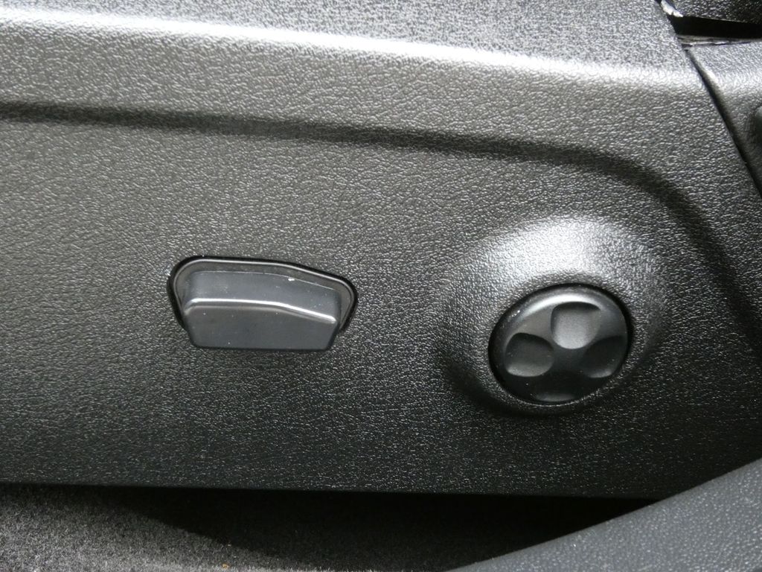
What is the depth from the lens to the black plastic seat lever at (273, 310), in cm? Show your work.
Opposite edges: (172, 293), (354, 301)
Actual size across the view ~ 5.7 cm
Size in the image = sqrt((354 - 172)**2 + (301 - 293)**2) = 182 px
Focal length ~ 860 px
Depth = focal length * actual size / size in the image = 860 * 5.7 / 182 = 26.9 cm
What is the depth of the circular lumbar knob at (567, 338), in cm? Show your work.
Opposite edges: (490, 345), (629, 345)
Actual size across the view ~ 4.2 cm
Size in the image = 629 - 490 = 139 px
Depth = focal length * actual size / size in the image = 860 * 4.2 / 139 = 26.0 cm
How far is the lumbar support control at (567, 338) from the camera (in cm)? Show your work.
Opposite edges: (490, 345), (629, 345)
Actual size across the view ~ 4.2 cm
Size in the image = 629 - 490 = 139 px
Depth = focal length * actual size / size in the image = 860 * 4.2 / 139 = 26.0 cm
